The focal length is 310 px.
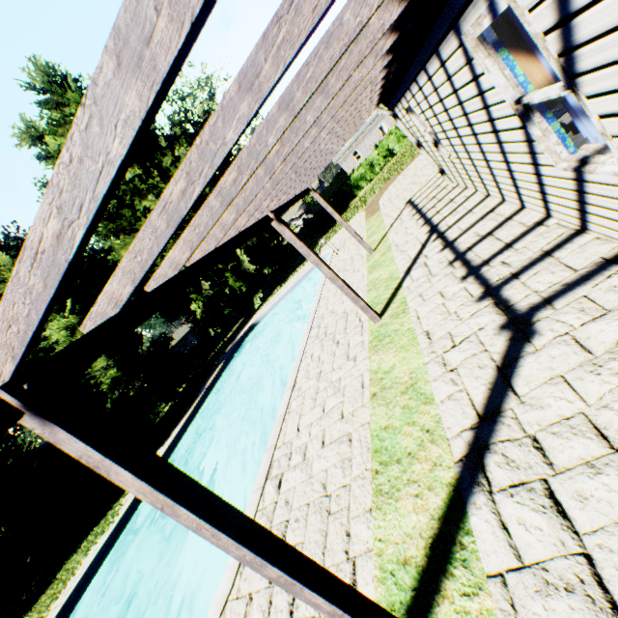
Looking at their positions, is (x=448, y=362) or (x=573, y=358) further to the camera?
(x=448, y=362)

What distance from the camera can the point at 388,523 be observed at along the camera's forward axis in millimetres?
2963

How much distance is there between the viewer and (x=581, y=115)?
2846mm

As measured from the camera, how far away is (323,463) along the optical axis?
4.41 meters

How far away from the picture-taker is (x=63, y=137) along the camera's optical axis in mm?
24250

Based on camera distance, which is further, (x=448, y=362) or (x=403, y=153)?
(x=403, y=153)

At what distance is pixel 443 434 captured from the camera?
3.20 m

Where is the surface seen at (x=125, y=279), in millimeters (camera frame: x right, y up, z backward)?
(-1249, 200, -2098)

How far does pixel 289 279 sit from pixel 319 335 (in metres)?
17.0

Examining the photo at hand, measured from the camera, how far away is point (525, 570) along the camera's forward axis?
6.50ft

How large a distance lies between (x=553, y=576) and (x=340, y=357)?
15.6 ft

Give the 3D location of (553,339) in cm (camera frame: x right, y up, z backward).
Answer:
(236, -29, -298)

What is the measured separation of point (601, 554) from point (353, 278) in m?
8.68

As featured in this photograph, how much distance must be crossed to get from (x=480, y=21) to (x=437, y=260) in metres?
4.23

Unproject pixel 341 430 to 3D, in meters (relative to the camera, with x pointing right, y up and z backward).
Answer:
(0.49, -1.82, -4.64)

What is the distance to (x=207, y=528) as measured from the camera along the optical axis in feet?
5.74

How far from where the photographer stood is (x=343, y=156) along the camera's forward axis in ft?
155

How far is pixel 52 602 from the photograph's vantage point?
1071 cm

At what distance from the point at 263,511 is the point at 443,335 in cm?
378

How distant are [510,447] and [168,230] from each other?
122 inches

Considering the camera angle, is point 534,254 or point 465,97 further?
point 534,254

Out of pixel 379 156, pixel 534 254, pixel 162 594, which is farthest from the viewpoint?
pixel 379 156

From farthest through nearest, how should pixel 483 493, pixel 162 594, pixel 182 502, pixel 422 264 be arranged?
pixel 162 594 > pixel 422 264 > pixel 483 493 > pixel 182 502
